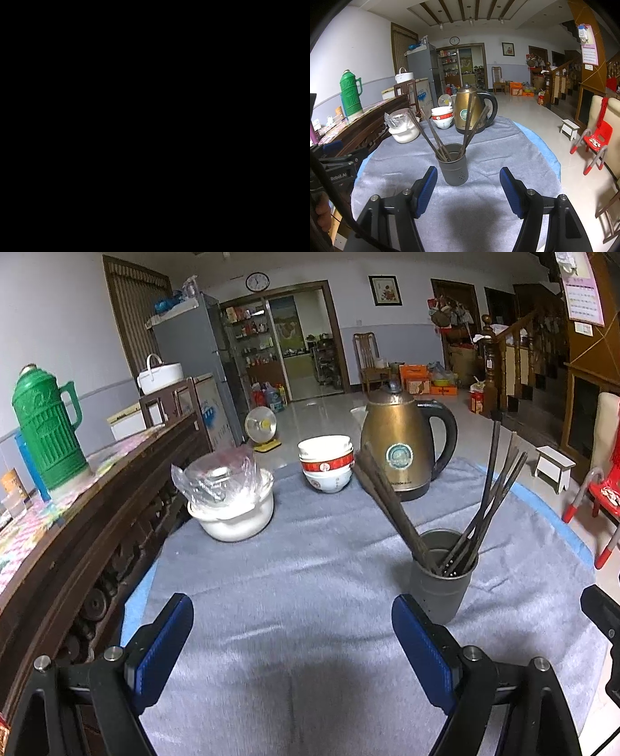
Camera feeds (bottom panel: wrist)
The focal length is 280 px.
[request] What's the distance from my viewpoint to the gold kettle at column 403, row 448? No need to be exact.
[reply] 49 centimeters
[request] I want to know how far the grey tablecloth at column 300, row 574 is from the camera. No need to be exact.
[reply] 43 centimeters
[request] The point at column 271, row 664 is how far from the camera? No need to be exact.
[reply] 30 centimeters
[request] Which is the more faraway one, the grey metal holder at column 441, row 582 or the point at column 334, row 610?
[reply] The point at column 334, row 610
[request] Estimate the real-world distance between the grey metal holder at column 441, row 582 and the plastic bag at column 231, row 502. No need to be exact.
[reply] 36 centimeters
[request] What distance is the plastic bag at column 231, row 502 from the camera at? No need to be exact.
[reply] 47 centimeters
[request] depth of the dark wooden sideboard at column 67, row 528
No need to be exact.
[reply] 31 centimeters
